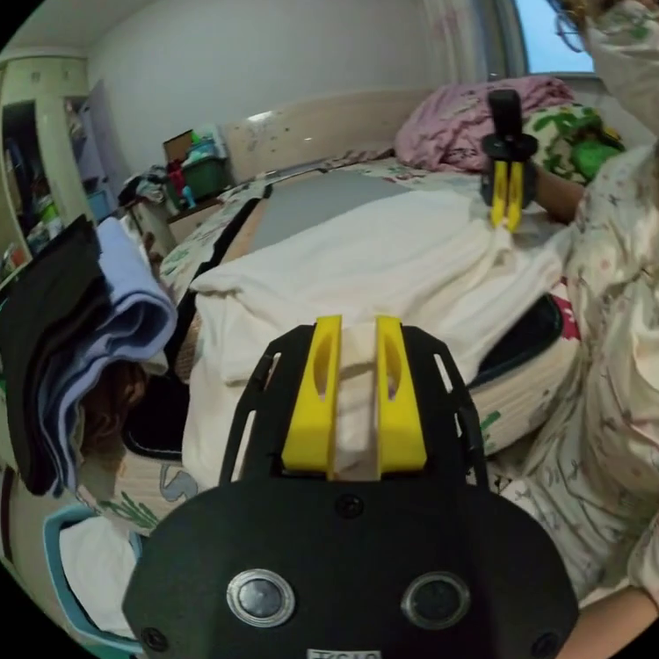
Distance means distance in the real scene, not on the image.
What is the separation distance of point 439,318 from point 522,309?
0.126 meters

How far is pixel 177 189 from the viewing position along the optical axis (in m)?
2.560

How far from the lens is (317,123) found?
274.6 cm

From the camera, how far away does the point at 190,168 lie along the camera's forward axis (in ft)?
8.081

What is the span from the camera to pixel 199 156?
2426 mm

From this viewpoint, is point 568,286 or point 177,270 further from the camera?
point 177,270

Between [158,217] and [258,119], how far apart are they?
1.930 meters

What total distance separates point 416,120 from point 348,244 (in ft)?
7.244

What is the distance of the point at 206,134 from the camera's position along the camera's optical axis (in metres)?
2.625

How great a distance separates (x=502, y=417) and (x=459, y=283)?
0.218 m

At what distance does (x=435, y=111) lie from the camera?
1.511 m

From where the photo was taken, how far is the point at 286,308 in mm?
374

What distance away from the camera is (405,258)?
402 millimetres

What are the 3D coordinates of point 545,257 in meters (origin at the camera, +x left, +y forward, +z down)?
(-0.378, 0.314, -0.124)

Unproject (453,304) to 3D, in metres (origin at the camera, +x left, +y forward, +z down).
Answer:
(-0.171, 0.311, -0.033)

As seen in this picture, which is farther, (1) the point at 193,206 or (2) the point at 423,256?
(1) the point at 193,206

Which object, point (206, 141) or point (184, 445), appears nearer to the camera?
point (184, 445)

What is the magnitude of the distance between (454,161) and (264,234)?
1314 millimetres

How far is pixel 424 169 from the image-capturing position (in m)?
1.437

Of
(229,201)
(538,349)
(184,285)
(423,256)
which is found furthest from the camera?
(229,201)

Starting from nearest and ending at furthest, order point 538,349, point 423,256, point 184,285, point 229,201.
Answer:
1. point 538,349
2. point 423,256
3. point 184,285
4. point 229,201

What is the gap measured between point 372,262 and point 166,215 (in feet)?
12.036

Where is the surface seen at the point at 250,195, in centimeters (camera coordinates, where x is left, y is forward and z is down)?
(81.0, 216.5, -130.3)
